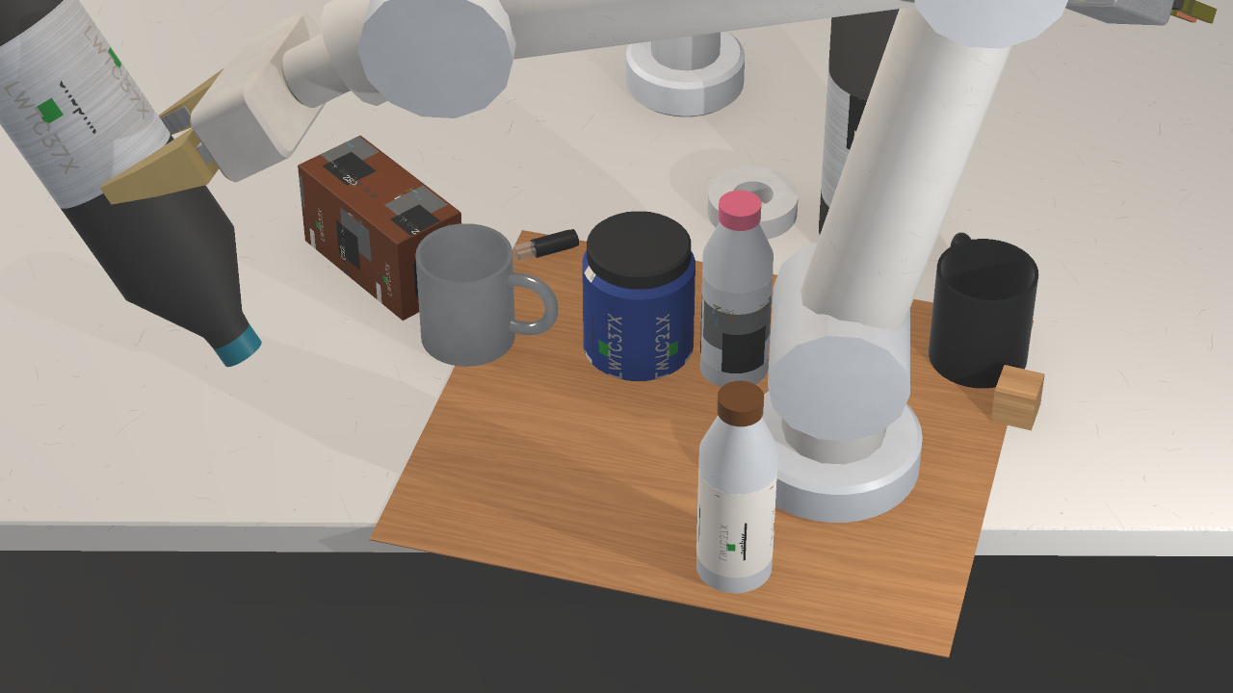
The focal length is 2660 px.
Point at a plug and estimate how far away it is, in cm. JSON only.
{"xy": [546, 244], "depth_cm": 206.1}
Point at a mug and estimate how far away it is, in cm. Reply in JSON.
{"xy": [473, 295], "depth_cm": 192.9}
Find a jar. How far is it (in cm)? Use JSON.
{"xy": [639, 295], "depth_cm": 190.0}
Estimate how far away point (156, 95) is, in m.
2.23
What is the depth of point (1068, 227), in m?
2.10
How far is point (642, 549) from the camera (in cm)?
182.9
